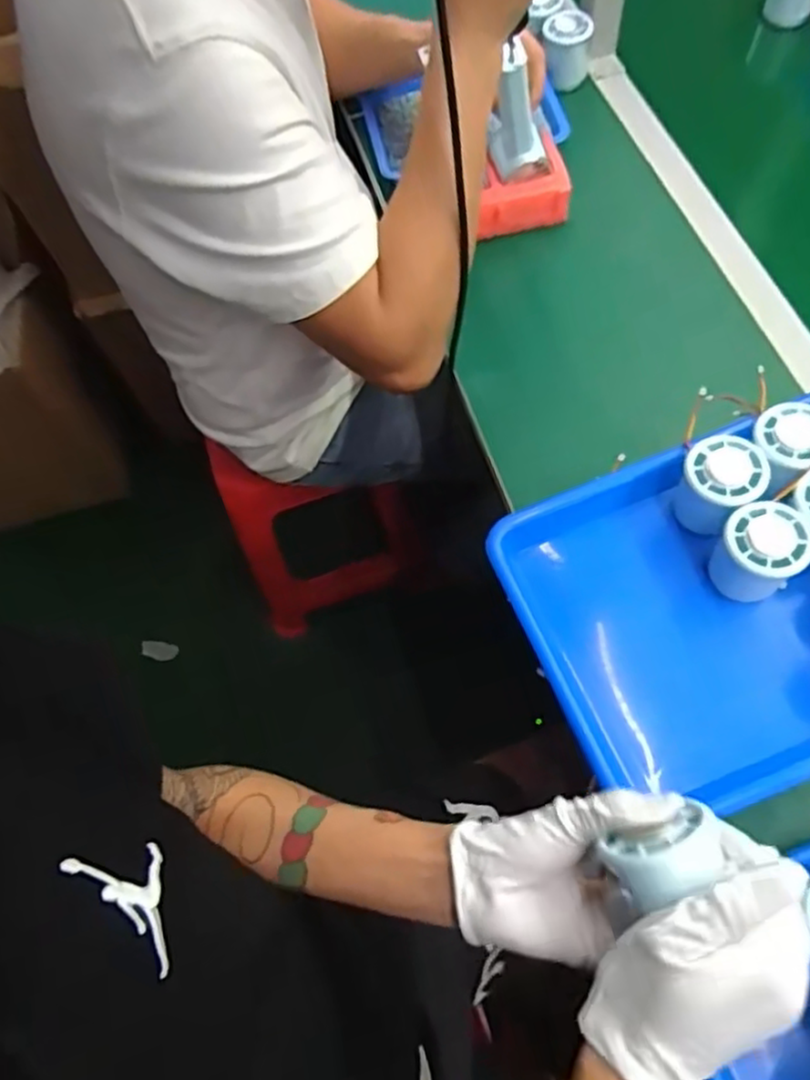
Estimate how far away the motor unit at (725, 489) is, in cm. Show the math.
Edges: (714, 434), (714, 536)
Physical size ≈ 7.8 cm
Size in pixels = 536 - 434 = 102 px
Focal length ≈ 700 px
Distance = focal length · physical size / size in pixels = 700 · 7.8 / 102 = 53.5 cm
